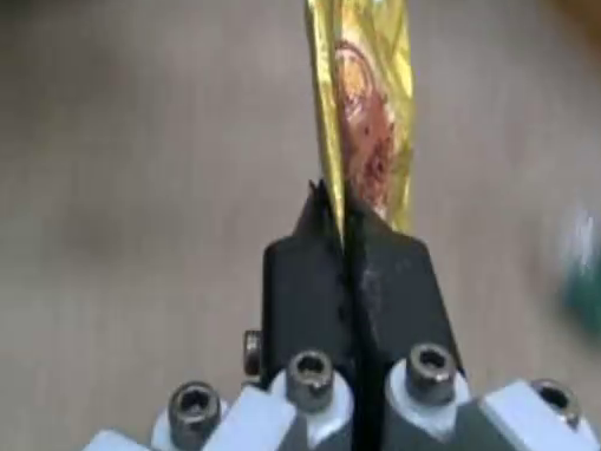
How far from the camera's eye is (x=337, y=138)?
0.130 metres

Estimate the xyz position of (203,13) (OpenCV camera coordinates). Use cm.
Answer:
(-8.9, -14.5, 52.2)

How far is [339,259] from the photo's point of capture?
4.65 inches

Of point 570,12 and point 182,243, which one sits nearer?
point 182,243

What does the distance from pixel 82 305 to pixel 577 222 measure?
0.488m

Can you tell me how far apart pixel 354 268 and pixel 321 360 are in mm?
26

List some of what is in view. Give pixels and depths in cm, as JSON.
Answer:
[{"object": "wrapper", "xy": [360, 37], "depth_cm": 13.8}]

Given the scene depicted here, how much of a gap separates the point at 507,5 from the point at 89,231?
692 mm

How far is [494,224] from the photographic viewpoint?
1.734 feet

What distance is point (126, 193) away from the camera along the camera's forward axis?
37.6cm

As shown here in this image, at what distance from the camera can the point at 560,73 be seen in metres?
0.779

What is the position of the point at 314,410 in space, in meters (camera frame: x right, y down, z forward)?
(0.002, 0.022, 0.090)

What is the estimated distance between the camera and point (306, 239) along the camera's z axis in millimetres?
122

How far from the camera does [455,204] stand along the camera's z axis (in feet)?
1.706

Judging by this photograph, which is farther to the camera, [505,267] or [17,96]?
[505,267]

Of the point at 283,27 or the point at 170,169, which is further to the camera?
the point at 283,27

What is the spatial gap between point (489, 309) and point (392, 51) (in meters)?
0.349

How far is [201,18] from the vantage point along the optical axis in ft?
1.692
